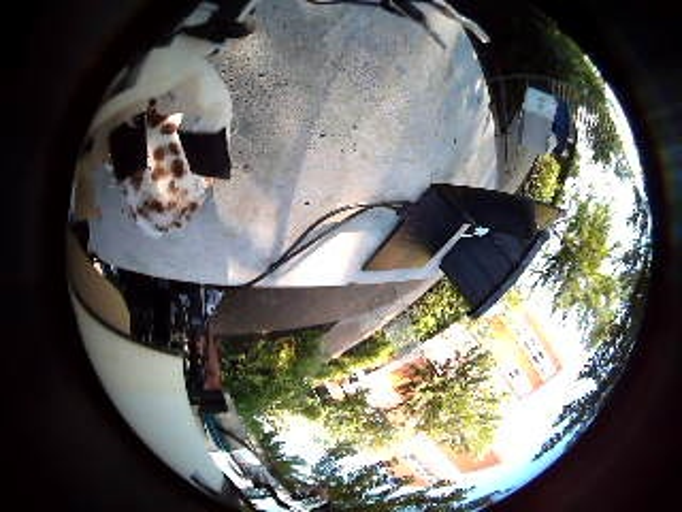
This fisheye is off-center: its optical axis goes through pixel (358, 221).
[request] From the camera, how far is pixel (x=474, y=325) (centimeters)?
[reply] 372.4
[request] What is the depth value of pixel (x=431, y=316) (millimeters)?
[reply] 3874
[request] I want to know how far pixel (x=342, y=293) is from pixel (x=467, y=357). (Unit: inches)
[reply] 191.0
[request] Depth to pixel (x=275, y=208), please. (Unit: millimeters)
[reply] 181
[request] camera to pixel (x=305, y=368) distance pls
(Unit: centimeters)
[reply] 148.9
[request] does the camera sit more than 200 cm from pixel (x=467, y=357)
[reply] Yes.
